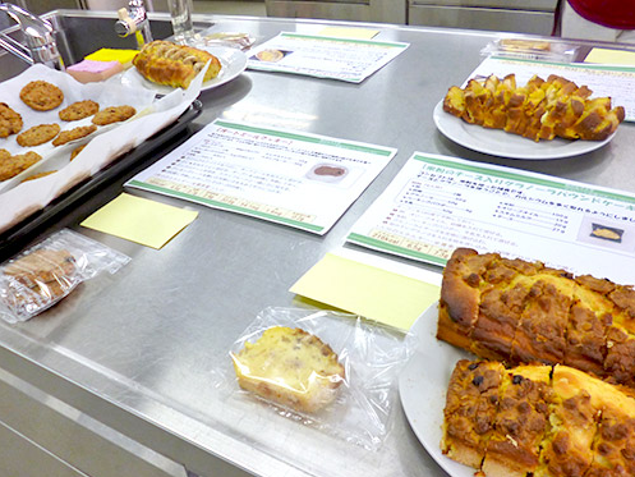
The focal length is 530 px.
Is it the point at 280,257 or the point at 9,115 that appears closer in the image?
the point at 280,257

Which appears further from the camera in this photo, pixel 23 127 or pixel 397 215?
pixel 23 127

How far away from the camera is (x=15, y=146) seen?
1139mm

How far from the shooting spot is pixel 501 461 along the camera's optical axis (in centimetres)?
48

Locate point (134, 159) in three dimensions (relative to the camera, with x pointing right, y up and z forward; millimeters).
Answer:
(-359, 155, 1030)

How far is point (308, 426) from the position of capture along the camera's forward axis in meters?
0.58

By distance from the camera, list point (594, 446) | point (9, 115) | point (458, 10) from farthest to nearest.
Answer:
point (458, 10), point (9, 115), point (594, 446)

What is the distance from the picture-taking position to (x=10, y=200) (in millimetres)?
799

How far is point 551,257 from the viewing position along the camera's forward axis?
2.45ft

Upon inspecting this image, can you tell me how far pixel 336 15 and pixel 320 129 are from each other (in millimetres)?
2523

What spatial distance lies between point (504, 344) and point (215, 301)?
382 mm

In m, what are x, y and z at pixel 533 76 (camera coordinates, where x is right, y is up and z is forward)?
(0.45, 0.34, 1.14)

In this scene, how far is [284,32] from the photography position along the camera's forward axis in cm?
163

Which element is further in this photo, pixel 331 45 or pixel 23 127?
pixel 331 45

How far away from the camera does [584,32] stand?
2.08 m

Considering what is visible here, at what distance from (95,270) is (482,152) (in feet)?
2.28

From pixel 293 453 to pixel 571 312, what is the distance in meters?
0.32

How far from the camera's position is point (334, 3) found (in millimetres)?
3331

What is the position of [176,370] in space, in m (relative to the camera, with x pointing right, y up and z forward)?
(-0.17, -0.16, 0.65)

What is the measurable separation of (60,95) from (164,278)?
0.72 meters

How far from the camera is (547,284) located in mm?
592

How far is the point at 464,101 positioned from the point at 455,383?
69cm

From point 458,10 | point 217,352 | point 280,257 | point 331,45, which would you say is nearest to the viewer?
point 217,352
